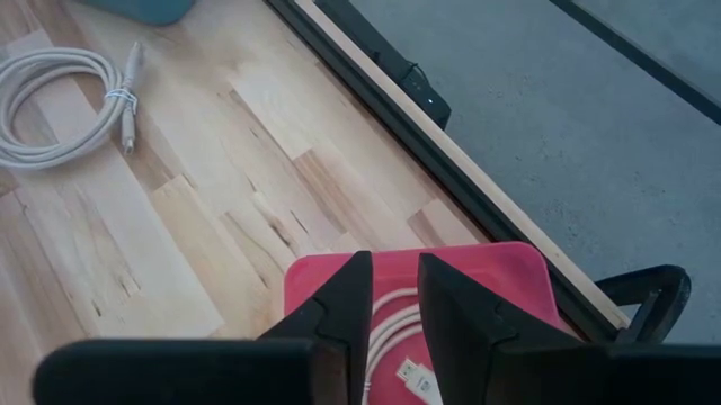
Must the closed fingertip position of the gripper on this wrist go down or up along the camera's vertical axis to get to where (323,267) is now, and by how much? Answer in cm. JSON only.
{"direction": "down", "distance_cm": 2.8}

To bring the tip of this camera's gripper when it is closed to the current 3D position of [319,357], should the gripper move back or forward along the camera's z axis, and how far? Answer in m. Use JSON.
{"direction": "back", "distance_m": 0.073}

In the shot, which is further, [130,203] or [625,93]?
[625,93]

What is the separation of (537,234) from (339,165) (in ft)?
0.642

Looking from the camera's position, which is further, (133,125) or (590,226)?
(590,226)

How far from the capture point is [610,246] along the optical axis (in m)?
1.234

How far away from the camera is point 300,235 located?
336mm

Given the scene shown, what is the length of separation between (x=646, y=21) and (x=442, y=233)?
76.06 inches

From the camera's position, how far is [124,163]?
0.362 meters

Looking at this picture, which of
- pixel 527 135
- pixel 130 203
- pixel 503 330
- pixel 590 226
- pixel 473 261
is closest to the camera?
pixel 503 330

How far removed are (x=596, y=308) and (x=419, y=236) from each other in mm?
157

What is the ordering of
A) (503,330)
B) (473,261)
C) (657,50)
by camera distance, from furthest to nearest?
1. (657,50)
2. (473,261)
3. (503,330)

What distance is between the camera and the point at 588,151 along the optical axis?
1.366 metres

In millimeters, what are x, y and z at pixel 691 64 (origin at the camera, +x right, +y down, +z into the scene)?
(1385, -586, 1522)

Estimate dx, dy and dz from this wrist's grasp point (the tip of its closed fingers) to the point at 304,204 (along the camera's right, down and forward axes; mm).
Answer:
(-64, -18, 238)

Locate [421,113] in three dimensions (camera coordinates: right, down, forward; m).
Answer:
(0.063, -0.095, 0.380)

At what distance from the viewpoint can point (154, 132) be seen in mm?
374

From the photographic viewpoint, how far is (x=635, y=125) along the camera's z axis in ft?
4.631

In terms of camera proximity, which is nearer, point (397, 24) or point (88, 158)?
point (88, 158)

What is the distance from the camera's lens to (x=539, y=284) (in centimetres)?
26.0

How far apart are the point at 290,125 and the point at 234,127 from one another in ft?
0.187

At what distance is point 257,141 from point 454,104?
1.212 meters

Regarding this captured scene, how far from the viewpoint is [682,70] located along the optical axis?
1.509 m

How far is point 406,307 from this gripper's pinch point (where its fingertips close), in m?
0.195

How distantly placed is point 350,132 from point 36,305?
32.1 cm

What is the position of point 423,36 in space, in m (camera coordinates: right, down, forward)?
(0.265, -0.721, 1.564)

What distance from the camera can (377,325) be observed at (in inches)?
11.36
